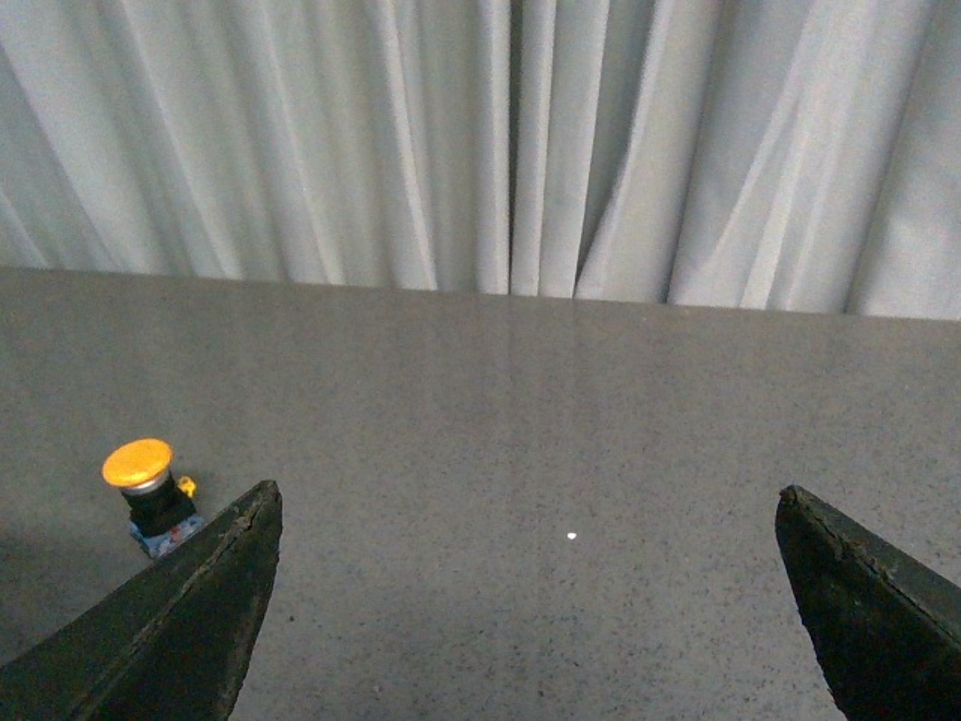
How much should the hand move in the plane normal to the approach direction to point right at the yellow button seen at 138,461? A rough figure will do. Left by 21 centimetres, down by 15 centimetres
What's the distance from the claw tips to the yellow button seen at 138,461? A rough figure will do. Around 33 centimetres
